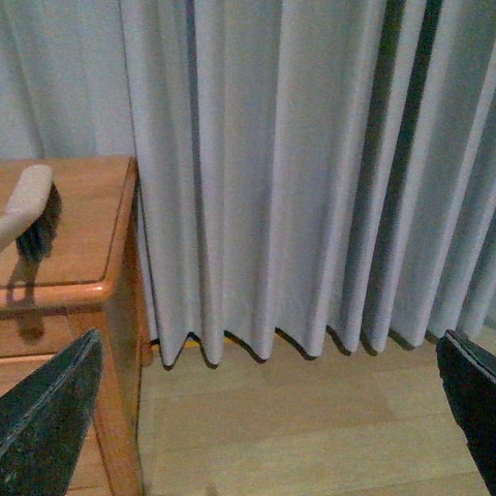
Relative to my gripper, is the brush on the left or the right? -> Left
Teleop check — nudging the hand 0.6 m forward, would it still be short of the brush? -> No
